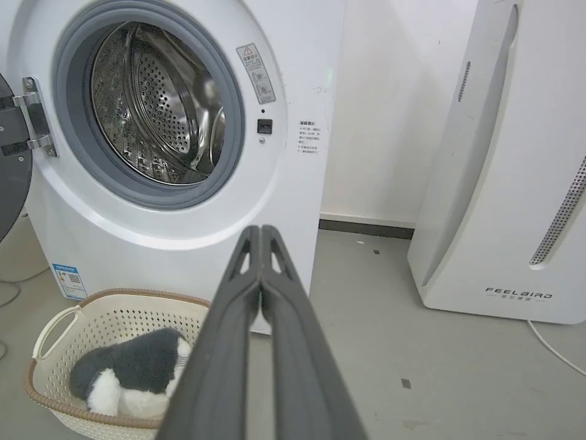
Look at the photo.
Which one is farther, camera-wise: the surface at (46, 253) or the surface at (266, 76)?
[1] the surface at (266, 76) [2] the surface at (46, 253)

2

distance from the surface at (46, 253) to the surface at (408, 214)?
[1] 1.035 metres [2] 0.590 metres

1

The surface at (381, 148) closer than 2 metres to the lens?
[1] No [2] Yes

2

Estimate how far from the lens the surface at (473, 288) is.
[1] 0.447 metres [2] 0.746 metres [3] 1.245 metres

2

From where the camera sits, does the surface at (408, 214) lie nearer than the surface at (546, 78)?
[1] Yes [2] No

2

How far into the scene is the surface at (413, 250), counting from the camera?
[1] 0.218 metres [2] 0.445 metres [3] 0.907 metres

3

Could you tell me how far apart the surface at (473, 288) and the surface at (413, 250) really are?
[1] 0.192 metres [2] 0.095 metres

1

